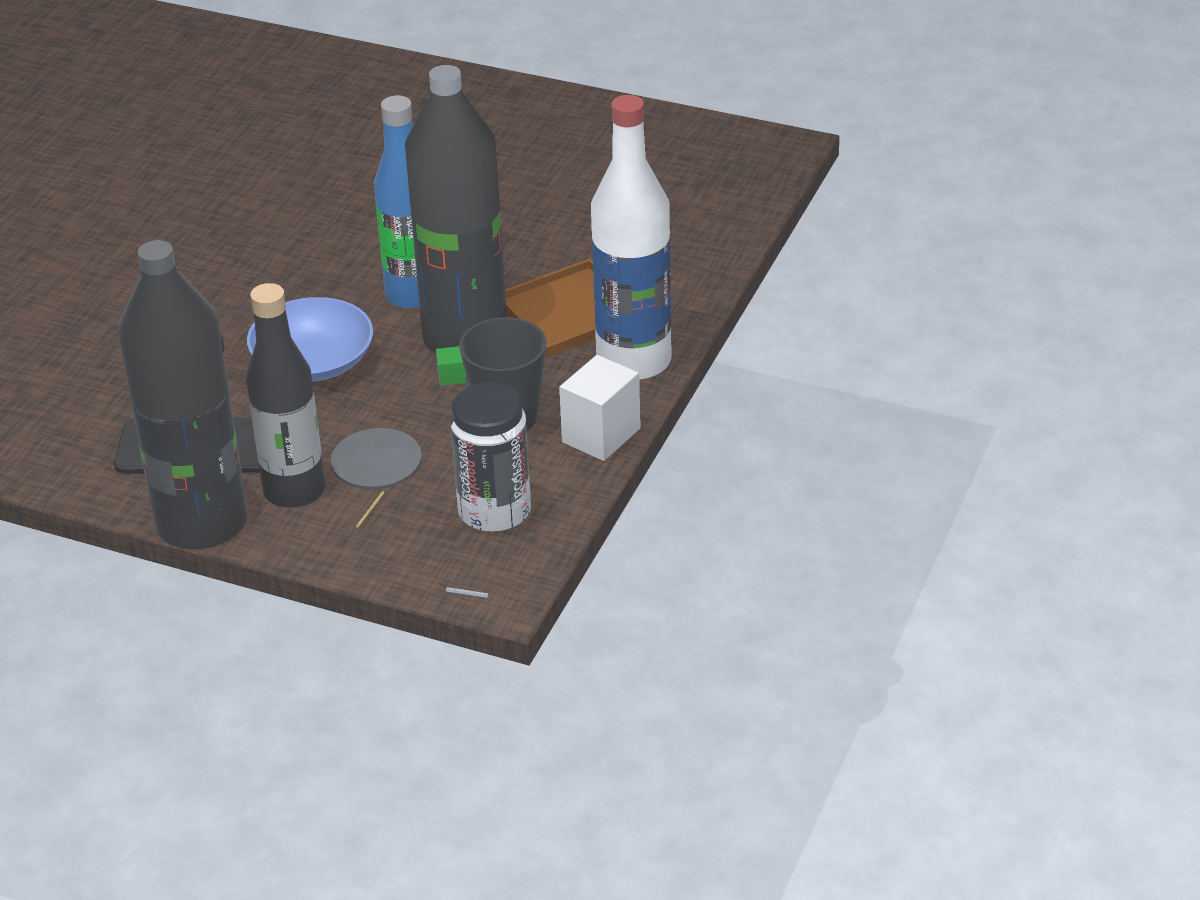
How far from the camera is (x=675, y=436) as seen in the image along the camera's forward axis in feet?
11.496

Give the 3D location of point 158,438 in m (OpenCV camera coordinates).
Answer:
(-0.398, -0.010, 2.308)

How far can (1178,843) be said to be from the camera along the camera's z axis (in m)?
2.924

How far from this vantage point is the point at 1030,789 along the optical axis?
9.821ft

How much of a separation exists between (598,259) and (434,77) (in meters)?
0.238

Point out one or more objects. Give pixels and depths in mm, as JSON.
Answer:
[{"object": "bottle", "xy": [282, 407], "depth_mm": 2354}, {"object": "box", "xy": [600, 407], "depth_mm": 2429}]

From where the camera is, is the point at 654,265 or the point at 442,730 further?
the point at 442,730

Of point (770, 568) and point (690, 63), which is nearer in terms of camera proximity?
point (770, 568)

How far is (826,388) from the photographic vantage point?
357.5 centimetres

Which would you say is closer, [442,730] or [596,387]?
[596,387]

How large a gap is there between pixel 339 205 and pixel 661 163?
36.2 centimetres

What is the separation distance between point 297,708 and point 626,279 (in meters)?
0.894

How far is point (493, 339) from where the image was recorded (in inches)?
98.76

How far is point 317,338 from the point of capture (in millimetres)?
2627

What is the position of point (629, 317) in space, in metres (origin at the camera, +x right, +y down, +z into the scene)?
(0.029, -0.130, 2.516)

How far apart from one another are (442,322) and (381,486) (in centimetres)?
21.2

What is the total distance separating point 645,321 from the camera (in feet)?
8.274

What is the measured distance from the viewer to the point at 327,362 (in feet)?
8.515
